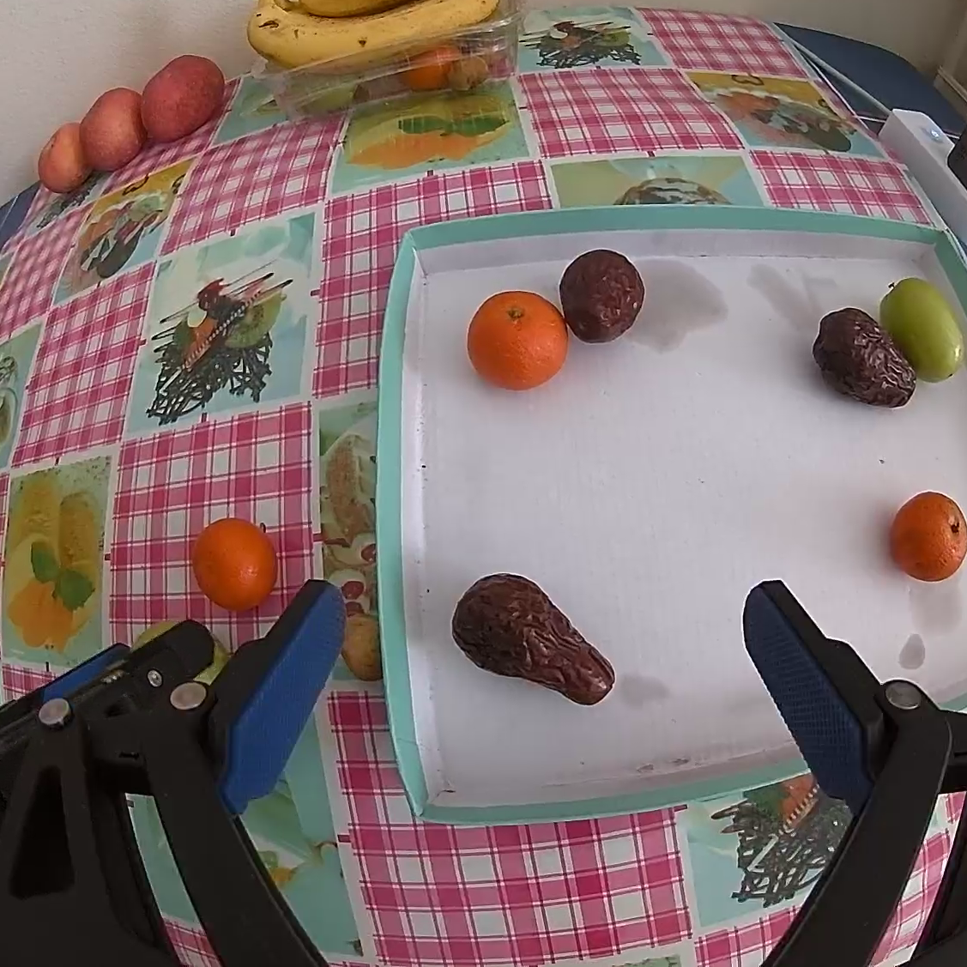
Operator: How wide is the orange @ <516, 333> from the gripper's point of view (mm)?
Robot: about 37 mm
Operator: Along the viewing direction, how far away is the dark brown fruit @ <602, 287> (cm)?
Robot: about 18.9 cm
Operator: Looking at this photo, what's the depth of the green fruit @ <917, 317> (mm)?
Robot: about 184 mm
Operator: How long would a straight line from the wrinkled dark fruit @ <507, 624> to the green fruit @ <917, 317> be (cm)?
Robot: about 20.9 cm
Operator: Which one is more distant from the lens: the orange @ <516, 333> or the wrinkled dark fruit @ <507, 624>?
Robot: the orange
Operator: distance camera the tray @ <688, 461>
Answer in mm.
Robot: about 196 mm
